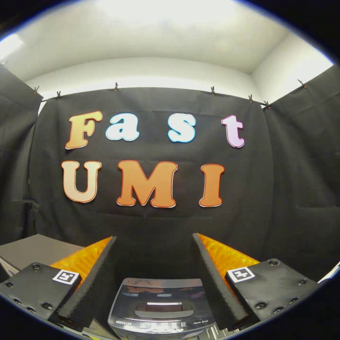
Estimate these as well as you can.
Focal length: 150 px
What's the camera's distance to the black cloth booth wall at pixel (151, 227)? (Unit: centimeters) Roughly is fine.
90 centimeters
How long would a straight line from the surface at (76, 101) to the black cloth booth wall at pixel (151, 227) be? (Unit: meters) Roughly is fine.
1.25 meters
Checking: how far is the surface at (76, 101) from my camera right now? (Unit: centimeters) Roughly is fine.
95 centimeters
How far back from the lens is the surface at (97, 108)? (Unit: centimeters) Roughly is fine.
99 centimeters
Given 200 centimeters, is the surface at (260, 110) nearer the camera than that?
Yes
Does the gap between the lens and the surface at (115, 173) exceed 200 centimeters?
No
